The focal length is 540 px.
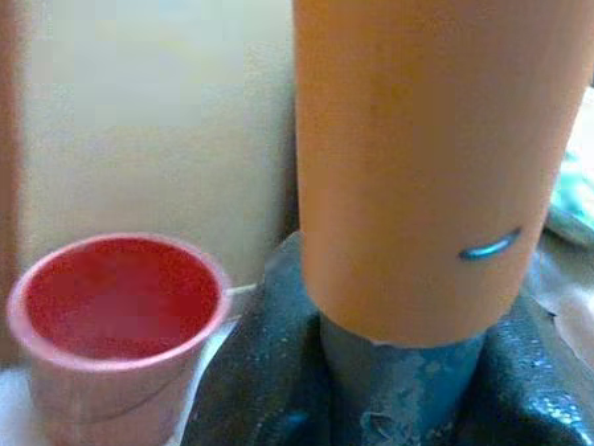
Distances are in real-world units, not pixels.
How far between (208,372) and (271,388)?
0.41 inches

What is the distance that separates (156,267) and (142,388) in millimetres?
227

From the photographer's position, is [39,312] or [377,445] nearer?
[377,445]

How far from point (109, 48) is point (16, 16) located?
0.11 metres

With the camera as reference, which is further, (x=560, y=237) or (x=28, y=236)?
(x=28, y=236)

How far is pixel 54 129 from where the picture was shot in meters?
0.75

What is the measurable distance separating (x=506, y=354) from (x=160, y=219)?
0.90 metres

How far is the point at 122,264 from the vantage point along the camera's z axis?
89.2 cm

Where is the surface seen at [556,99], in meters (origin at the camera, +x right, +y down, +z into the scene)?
(0.024, -0.012, 0.049)

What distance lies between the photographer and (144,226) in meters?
0.92

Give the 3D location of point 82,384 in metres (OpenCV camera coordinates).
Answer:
(-0.270, 0.205, 0.697)

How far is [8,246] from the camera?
0.82 meters

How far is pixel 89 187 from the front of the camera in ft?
2.70

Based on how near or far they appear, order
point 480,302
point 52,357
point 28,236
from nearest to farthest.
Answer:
point 480,302
point 52,357
point 28,236

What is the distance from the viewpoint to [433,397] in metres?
0.06

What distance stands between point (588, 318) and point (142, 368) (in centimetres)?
55.7

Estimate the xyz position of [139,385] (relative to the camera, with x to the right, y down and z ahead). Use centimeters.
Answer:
(-20.6, 21.5, 72.3)

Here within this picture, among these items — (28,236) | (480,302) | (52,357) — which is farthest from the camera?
(28,236)

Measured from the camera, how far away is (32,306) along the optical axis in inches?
30.47

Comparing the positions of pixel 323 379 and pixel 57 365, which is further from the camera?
pixel 57 365

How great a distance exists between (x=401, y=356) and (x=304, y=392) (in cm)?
1.2

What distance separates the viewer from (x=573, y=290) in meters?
0.64

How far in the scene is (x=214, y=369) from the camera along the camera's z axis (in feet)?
0.22
